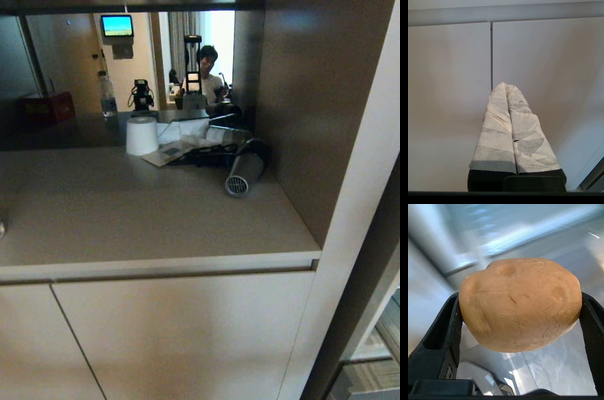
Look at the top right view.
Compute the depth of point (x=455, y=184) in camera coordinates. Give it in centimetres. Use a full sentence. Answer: The camera is separated from point (x=455, y=184) by 79.6 cm.
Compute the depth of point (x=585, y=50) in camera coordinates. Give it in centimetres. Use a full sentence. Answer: The camera is separated from point (x=585, y=50) by 42.8 cm.
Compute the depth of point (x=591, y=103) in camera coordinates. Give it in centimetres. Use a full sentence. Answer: The camera is separated from point (x=591, y=103) by 57.5 cm.
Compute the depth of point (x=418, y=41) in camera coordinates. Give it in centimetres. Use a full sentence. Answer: The camera is separated from point (x=418, y=41) by 32.6 cm.
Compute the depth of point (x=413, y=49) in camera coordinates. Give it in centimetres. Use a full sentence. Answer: The camera is separated from point (x=413, y=49) by 33.4 cm.
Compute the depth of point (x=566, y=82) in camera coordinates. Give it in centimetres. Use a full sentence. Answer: The camera is separated from point (x=566, y=82) by 48.6 cm.
